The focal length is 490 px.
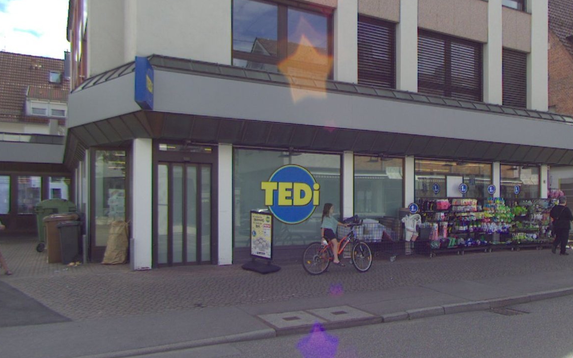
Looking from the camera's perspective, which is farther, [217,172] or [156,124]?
[217,172]

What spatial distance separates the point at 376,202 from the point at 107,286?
6.76 meters

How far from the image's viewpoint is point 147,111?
920 centimetres

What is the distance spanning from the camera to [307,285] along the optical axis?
27.8 ft

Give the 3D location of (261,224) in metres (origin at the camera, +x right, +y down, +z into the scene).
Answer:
(-0.50, 0.88, 9.99)

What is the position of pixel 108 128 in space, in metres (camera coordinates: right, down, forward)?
(-3.60, -0.97, 10.42)

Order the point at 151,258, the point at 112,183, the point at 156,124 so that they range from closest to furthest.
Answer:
the point at 156,124 < the point at 151,258 < the point at 112,183

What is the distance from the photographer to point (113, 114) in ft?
32.4

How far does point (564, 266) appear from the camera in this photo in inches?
412

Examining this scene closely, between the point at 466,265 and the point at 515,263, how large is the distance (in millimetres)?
1241

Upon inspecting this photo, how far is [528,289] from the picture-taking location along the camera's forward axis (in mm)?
8218

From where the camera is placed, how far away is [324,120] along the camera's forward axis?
1060 centimetres

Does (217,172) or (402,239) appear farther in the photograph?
(402,239)

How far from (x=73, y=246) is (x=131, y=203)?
235cm

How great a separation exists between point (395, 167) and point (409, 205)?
1.04m

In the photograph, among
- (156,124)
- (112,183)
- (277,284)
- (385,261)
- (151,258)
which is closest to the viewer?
(277,284)

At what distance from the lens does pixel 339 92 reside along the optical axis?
428 inches

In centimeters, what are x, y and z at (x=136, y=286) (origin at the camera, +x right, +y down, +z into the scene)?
(-246, 172, 828)

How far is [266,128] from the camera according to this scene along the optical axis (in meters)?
10.3

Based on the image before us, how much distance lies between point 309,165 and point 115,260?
476 cm

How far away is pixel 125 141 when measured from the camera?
11465 millimetres

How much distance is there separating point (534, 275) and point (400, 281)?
3015 mm

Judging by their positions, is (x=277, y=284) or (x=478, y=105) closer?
(x=277, y=284)
